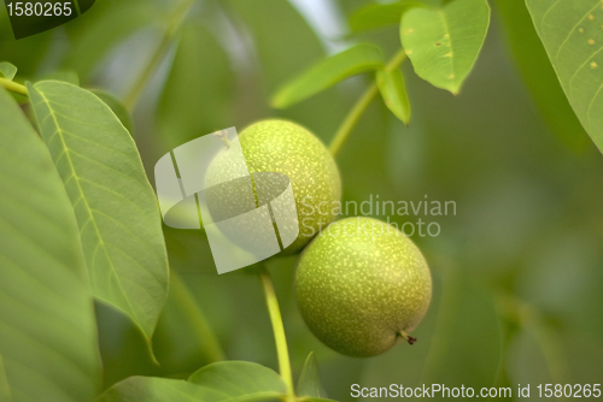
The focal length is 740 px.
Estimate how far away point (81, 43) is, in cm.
30.7
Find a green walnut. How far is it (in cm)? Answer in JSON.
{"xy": [362, 287], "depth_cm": 23.9}
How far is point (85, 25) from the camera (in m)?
0.31
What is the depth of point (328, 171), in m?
0.26
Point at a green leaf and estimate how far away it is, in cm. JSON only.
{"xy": [107, 199], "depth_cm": 19.7}
